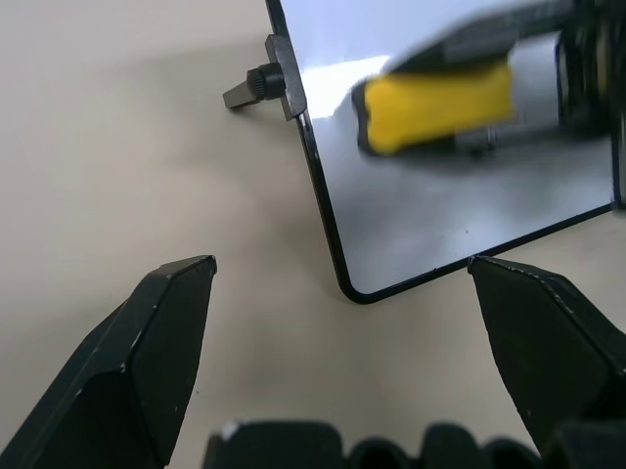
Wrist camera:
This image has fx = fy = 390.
width of the small yellow eraser block at (414,107) (inches)	1.1
